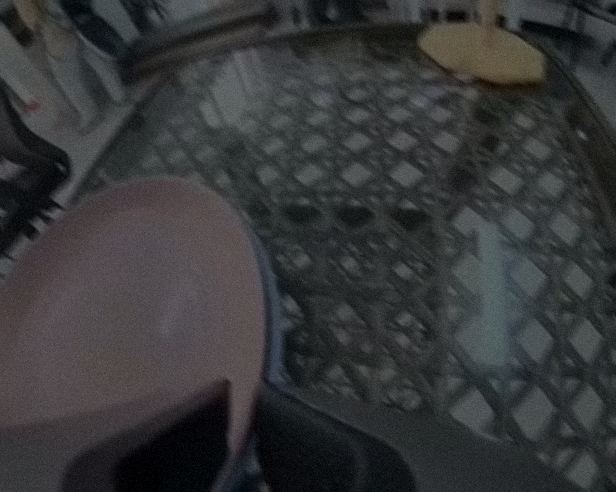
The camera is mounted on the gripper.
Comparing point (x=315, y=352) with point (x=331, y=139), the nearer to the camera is point (x=315, y=352).
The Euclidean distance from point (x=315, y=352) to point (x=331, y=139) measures 19.3 cm.
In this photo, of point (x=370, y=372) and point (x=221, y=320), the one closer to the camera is point (x=221, y=320).
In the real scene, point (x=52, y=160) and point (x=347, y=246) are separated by 130.4 cm, point to point.
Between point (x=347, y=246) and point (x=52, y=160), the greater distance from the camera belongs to point (x=52, y=160).
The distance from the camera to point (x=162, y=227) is 14.9 cm.
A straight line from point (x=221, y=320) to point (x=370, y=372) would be 9.2 cm long.
